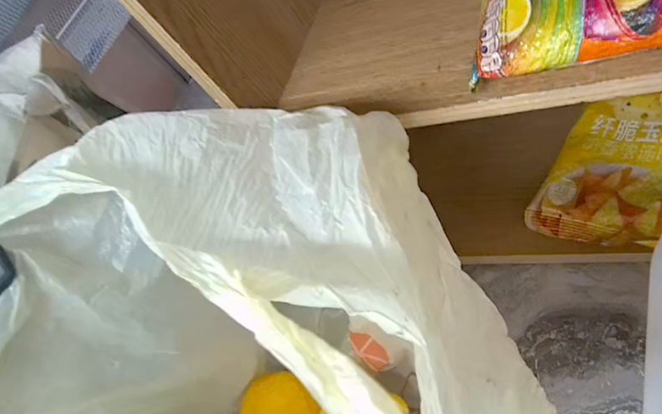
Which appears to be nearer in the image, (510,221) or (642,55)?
(642,55)

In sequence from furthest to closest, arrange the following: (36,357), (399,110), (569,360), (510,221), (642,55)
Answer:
1. (510,221)
2. (569,360)
3. (399,110)
4. (36,357)
5. (642,55)

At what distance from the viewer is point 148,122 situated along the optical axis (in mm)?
256

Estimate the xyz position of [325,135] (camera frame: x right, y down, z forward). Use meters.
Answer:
(-0.001, -0.027, 0.245)

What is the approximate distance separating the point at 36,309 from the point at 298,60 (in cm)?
21.8

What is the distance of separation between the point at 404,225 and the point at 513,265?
23.9 centimetres

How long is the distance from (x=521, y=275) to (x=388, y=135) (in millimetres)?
205

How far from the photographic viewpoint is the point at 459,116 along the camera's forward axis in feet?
0.993

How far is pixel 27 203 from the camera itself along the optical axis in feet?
0.853

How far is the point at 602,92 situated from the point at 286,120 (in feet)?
0.482

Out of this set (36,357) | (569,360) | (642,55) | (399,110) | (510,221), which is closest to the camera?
(642,55)

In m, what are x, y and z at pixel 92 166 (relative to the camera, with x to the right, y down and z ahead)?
(-0.089, -0.013, 0.247)

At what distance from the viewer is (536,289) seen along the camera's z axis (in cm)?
40.3

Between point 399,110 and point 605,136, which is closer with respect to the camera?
point 399,110

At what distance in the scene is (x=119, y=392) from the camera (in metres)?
0.313

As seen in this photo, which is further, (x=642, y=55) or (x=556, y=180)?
(x=556, y=180)

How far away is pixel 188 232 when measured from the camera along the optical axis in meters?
0.221

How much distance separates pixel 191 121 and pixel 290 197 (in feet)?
0.189

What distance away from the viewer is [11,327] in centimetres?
27.0

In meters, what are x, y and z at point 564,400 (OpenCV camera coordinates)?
(0.154, 0.121, 0.348)

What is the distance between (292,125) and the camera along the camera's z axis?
25.6 centimetres

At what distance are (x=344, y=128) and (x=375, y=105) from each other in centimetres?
9.9

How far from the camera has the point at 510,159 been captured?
0.457 m
